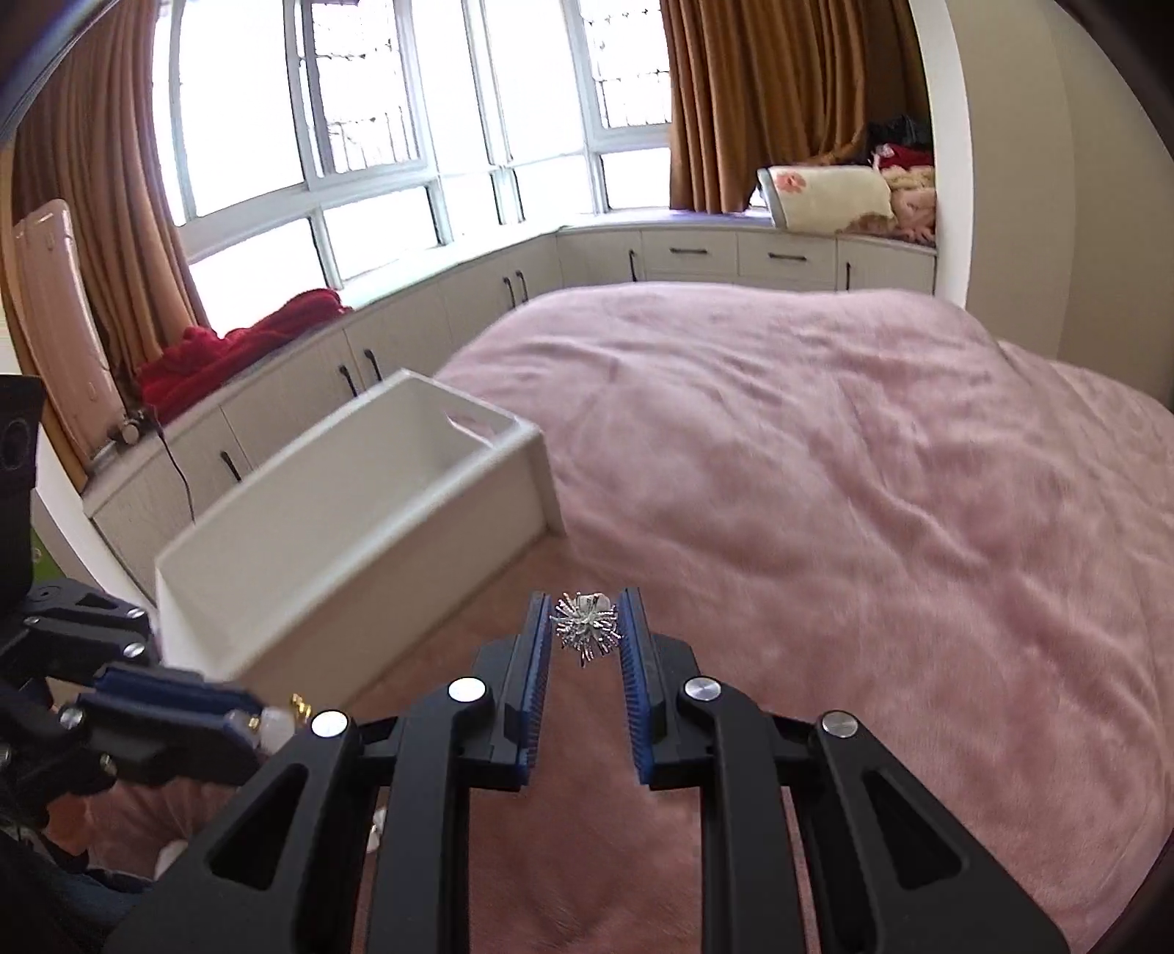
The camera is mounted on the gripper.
**Question:** From the camera, how far is the pink bedspread at x=878, y=511? Reply in plain English.
**Answer:** The pink bedspread at x=878, y=511 is at a depth of 0.29 m.

**Question:** How about the silver shell charm at x=585, y=621, does it exceed 0.029 m across?
**Answer:** No.

**Question:** Which of the silver shell charm at x=585, y=621 and the white box at x=336, y=518 is at the front, depth-wise? Reply in plain English.
**Answer:** From the camera's viewpoint, the closer of the silver shell charm at x=585, y=621 and the white box at x=336, y=518 is the silver shell charm.

**Question:** Based on this photo, what's the distance between the pink bedspread at x=878, y=511 and the silver shell charm at x=585, y=621? Reply in plain English.
**Answer:** The straight-line distance between the pink bedspread at x=878, y=511 and the silver shell charm at x=585, y=621 is 0.28 m.

